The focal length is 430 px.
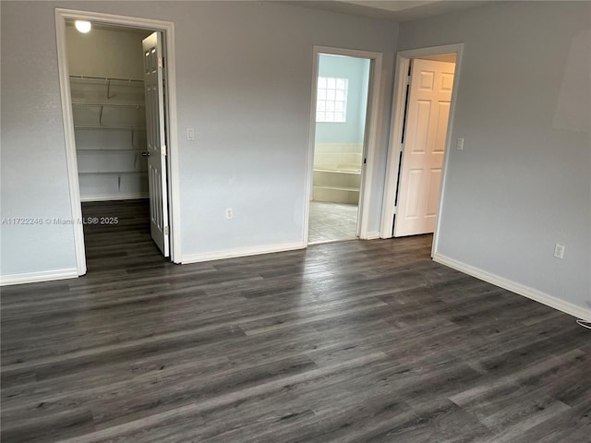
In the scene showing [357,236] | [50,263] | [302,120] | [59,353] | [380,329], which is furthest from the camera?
[357,236]

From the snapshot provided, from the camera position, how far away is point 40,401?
2.14 meters

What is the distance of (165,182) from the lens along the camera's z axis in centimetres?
393

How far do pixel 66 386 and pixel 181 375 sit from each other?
59 cm

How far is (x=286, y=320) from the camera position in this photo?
10.1 ft

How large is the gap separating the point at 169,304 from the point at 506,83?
336 centimetres

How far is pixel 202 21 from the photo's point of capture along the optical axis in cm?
367

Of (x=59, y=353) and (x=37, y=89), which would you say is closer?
(x=59, y=353)

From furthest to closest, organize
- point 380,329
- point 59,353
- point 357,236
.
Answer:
point 357,236 > point 380,329 > point 59,353

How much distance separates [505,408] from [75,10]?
12.7ft

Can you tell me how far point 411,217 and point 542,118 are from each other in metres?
2.06

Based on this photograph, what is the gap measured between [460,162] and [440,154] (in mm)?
1041

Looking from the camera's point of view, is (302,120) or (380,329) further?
(302,120)

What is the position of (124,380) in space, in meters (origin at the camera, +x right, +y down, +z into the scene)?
(-0.93, 0.87, 2.33)

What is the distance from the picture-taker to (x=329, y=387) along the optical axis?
235 centimetres

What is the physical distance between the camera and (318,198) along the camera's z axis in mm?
7488

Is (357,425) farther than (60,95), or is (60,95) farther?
(60,95)

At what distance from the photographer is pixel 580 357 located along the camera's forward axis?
2.75 meters

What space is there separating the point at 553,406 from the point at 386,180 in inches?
125

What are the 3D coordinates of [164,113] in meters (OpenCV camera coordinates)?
(-1.17, -0.96, 3.81)

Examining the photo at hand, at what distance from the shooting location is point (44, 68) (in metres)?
3.20

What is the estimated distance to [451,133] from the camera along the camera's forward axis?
13.9 ft

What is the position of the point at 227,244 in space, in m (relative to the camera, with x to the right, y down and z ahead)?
(-0.69, 0.23, 4.32)
